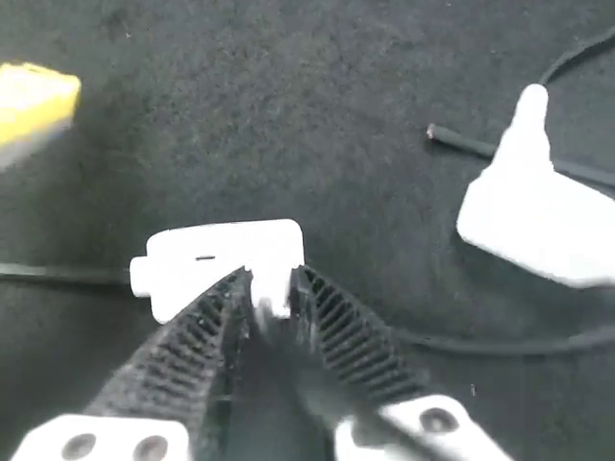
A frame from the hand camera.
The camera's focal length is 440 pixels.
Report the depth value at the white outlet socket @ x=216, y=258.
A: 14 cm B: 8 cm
A
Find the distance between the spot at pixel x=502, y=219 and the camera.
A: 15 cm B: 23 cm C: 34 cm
A
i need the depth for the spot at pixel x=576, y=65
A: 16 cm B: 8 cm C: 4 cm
A
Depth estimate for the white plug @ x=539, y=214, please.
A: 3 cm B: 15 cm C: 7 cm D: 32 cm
B
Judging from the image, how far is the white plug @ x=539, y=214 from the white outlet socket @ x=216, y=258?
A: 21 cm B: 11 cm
B
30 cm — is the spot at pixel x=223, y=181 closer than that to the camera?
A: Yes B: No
A
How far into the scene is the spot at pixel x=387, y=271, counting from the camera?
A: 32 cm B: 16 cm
B
